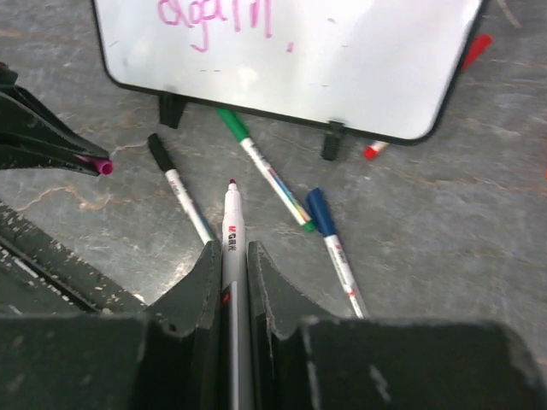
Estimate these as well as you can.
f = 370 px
Q: Is it the case that the point at (79, 341) lies farther from the camera than the point at (340, 148)?
1. No
2. Yes
A: 1. No
Q: distance from camera to the point at (299, 175)?
1. 14.1 cm
2. 9.2 cm
3. 32.8 cm
4. 21.5 cm
A: 3. 32.8 cm
Q: How far away does the point at (361, 53) sit from the point where this was shot?
1. 26.8 cm
2. 12.7 cm
A: 1. 26.8 cm
